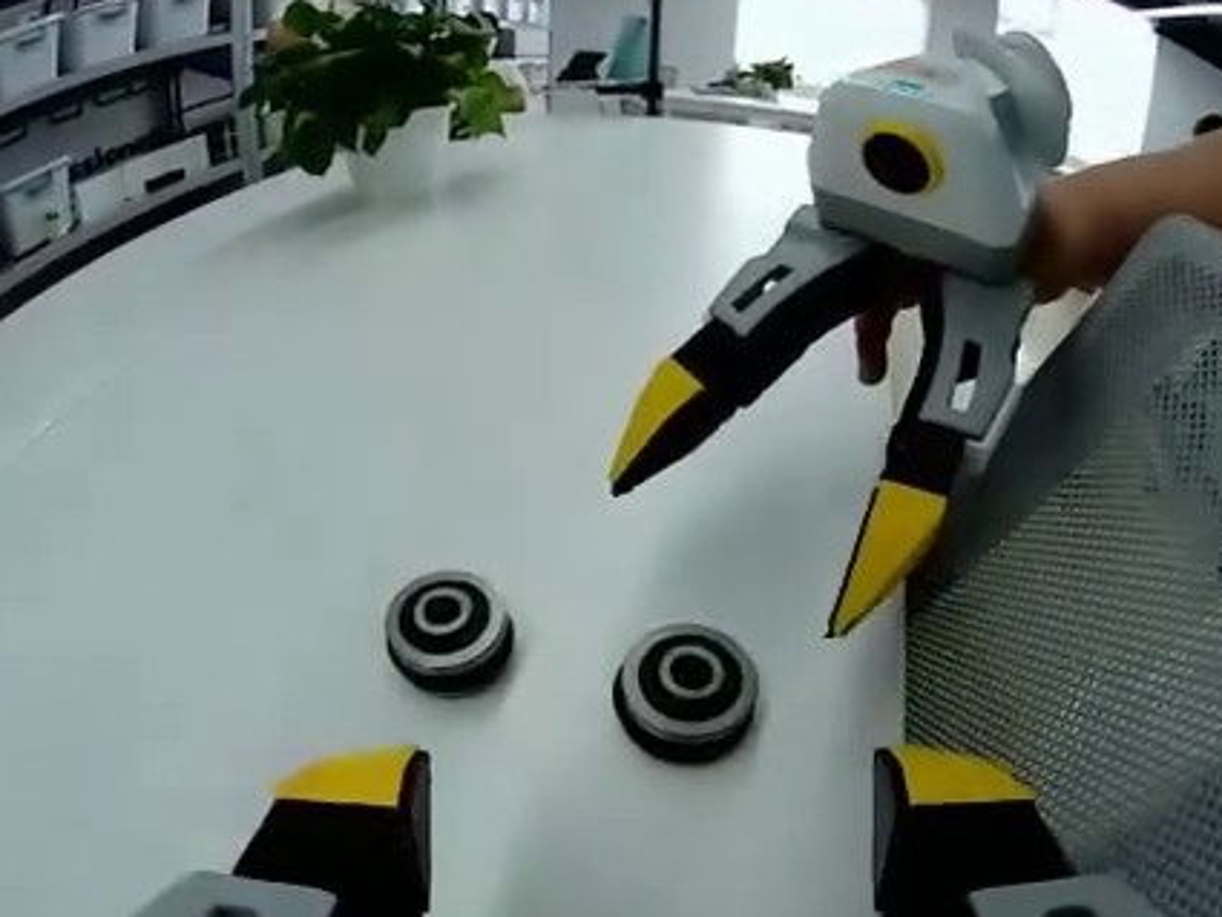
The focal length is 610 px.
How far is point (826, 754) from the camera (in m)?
0.176
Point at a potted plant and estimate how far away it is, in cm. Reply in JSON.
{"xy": [380, 81], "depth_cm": 54.2}
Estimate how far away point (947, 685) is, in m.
0.221
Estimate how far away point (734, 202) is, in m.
0.699
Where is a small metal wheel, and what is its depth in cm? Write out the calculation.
Location: (685, 685)
Opposite edges: (637, 644), (737, 744)
Apparent size = sqrt((737 - 637)**2 + (744 - 644)**2) = 141 px
True size ~ 4.3 cm
Depth = focal length * true size / apparent size = 610 * 4.3 / 141 = 18.6 cm
